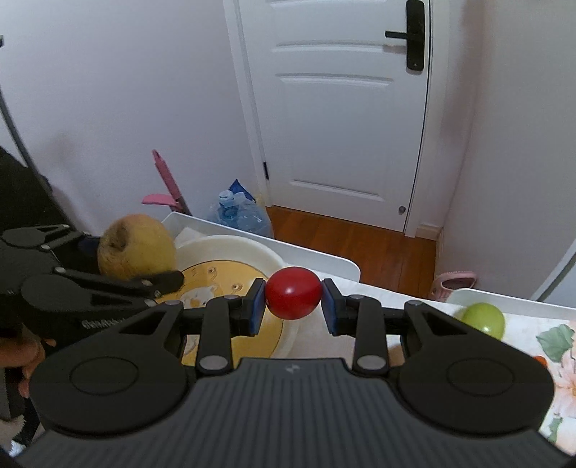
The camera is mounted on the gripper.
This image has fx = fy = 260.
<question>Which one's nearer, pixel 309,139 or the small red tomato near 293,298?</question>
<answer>The small red tomato near 293,298</answer>
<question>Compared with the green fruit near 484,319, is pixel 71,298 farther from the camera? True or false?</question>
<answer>False</answer>
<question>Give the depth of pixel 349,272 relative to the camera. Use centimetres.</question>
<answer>28.9 centimetres</answer>
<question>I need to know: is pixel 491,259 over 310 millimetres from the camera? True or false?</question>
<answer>True</answer>
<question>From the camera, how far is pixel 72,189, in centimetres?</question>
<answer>55.8 centimetres</answer>
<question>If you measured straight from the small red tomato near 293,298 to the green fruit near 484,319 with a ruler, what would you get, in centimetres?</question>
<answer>19.9 centimetres</answer>
